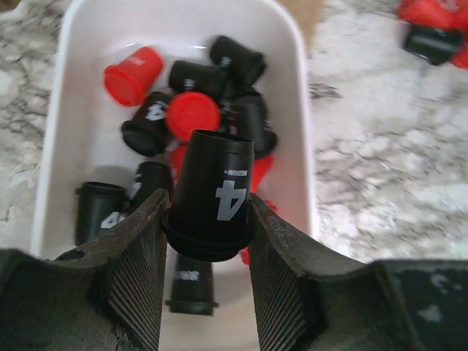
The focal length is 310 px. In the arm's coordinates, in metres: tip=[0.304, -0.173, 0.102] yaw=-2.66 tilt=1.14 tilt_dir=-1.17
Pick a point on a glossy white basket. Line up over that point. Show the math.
Glossy white basket: at (128, 11)
Spot straight below the gripper: (199, 197)
Offset right in the image ≈ -0.047 m
Offset up in the image ≈ 0.147 m
Image right, in the arm's axes = (cos(yaw), sin(yaw)) = (cos(-2.66), sin(-2.66)) = (-0.886, -0.463)
Image up, in the arm's axes = (-sin(yaw), cos(yaw)) = (0.463, -0.886)
Move = offset right · image right + offset up · image up = -0.047 · (-0.886, -0.463) + 0.147 · (0.463, -0.886) = (0.110, -0.108) m
New position = tip + move = (0.304, -0.173) + (0.110, -0.108) = (0.414, -0.281) m
Length of the move = √(0.110² + (-0.108)²) = 0.154 m
Already lined up (within 0.02 m)? 0.154 ≥ 0.02, so no
